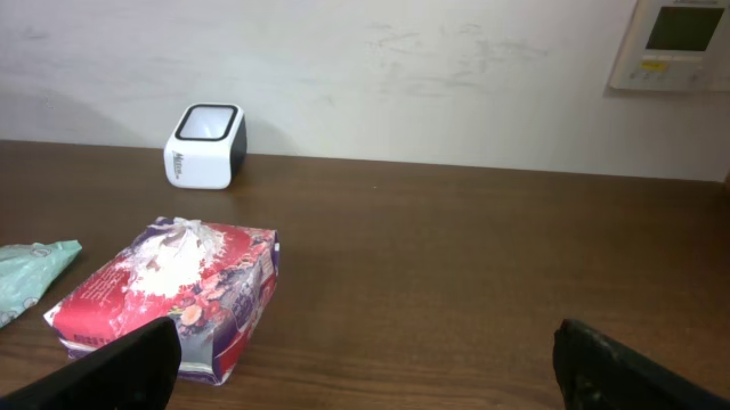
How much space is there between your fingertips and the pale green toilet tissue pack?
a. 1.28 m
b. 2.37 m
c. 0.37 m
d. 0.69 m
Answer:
c
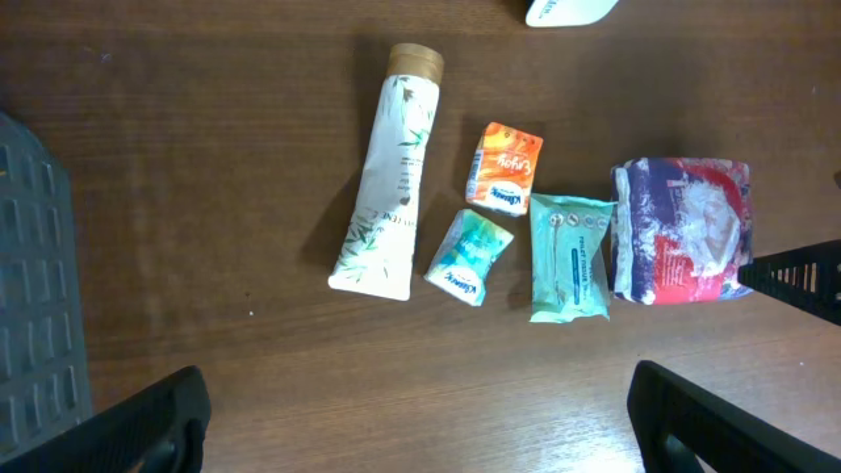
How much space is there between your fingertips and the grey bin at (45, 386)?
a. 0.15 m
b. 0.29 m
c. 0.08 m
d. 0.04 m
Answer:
b
